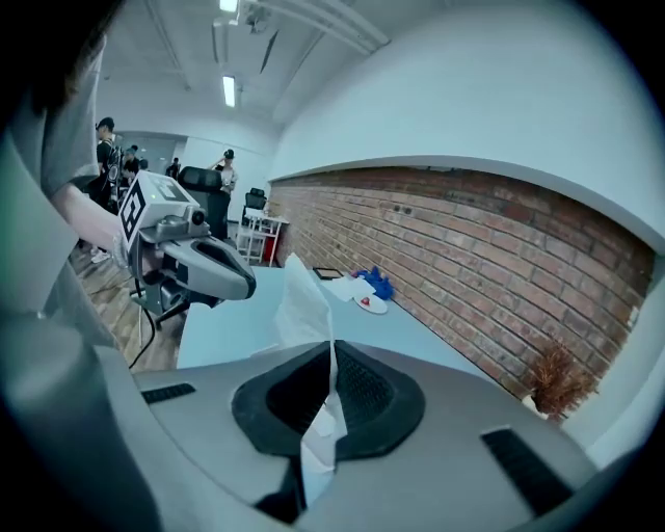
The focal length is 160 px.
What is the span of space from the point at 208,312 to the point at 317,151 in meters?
1.670

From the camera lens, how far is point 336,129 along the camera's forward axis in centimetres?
113.6

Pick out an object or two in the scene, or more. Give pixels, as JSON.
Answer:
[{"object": "white tissue", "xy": [301, 301]}]

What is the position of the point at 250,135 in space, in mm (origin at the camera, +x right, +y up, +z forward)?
(-2234, 3441, 3179)

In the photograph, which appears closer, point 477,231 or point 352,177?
point 477,231

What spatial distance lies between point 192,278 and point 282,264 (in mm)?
2274

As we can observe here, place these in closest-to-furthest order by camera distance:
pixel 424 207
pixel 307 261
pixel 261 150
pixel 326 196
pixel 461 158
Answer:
pixel 461 158 → pixel 424 207 → pixel 326 196 → pixel 307 261 → pixel 261 150

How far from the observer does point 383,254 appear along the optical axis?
836mm

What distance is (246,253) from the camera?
251.0 centimetres

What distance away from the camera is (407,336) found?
0.510m

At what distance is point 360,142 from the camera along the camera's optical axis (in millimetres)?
867

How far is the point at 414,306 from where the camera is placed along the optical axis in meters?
0.666

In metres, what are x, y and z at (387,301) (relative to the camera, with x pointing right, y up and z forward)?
(0.251, -0.179, 0.725)

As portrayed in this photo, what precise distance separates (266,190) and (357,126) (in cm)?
381.3

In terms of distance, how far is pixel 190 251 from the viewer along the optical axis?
12.7 centimetres

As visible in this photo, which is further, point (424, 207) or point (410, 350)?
point (424, 207)

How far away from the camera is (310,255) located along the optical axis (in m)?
1.550

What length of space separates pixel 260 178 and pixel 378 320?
463.1 centimetres
